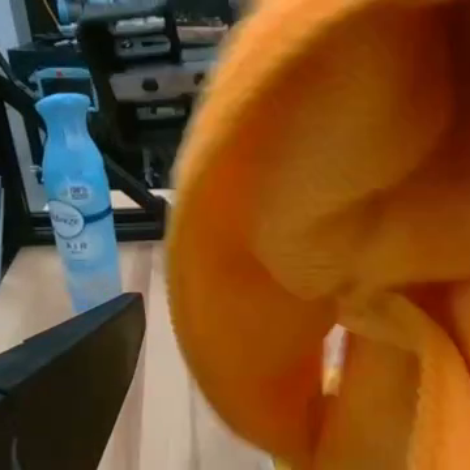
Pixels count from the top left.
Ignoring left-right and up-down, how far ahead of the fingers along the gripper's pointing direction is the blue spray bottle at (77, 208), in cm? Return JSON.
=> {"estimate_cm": 28.8}
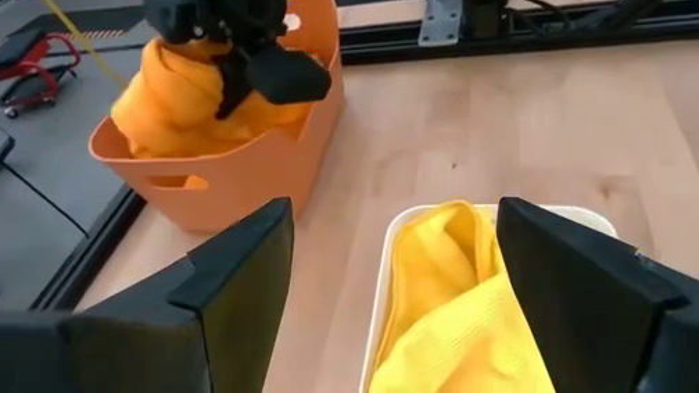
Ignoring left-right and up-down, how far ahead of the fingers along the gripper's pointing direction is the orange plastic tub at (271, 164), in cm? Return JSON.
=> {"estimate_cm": 24.3}
